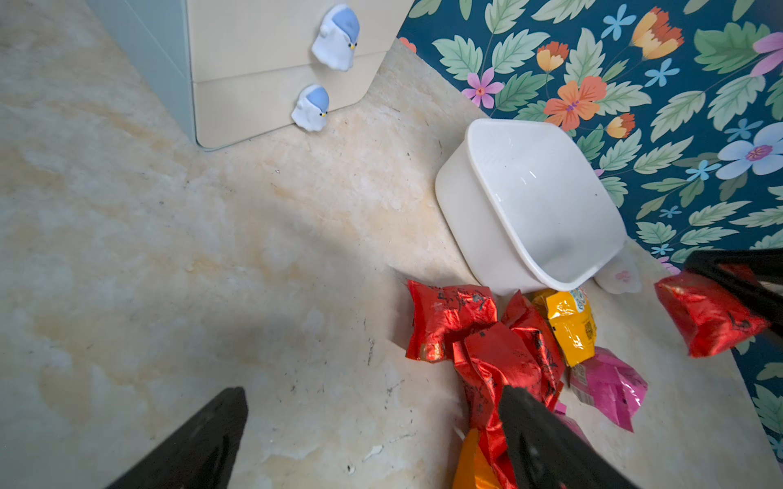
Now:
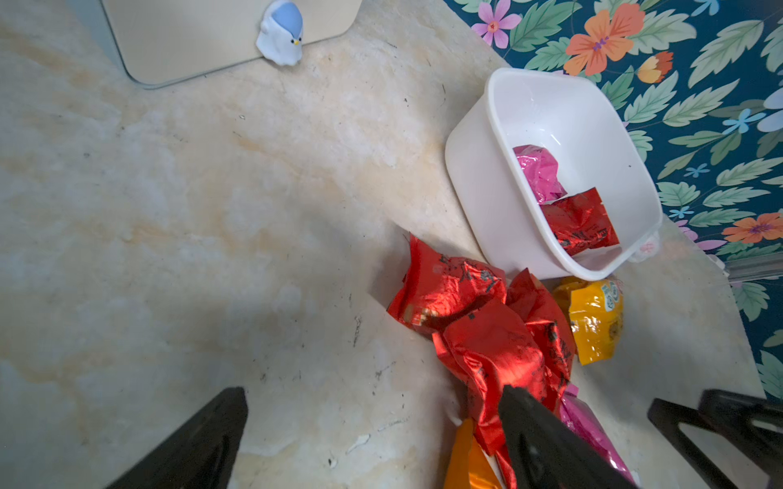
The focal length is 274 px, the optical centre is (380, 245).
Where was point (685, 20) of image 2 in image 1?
[640, 89]
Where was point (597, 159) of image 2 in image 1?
[576, 202]
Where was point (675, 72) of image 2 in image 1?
[639, 130]
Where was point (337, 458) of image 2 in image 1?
[355, 465]
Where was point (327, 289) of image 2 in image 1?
[345, 314]
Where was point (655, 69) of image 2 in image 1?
[621, 127]
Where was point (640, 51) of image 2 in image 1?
[606, 113]
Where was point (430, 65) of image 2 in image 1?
[428, 125]
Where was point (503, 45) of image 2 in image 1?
[490, 106]
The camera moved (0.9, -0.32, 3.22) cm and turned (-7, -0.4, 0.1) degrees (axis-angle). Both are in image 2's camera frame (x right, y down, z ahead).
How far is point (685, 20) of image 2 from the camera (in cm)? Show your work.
Match in image 1: (640, 89)
Lens distortion: small, but non-square pixels can throw off triangulation
Depth by eye ≈ 32.1 cm
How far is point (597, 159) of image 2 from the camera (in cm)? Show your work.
Match in image 1: (576, 202)
Lens distortion: small
With the camera's turn undone = (576, 202) rotated by (7, 0.4, -0.1) degrees = (584, 166)
Parallax in x = 584 - 597 = -13 px
Pixels from centre = 584 - 380 = 204 px
Depth = (focal length · move right - pixels from centre · move ahead) / parallax = (274 · 0.9 - 204 · 3.22) / (-13) = (246.6 - 656.88) / (-13) = -410.28 / (-13) = 31.6 cm
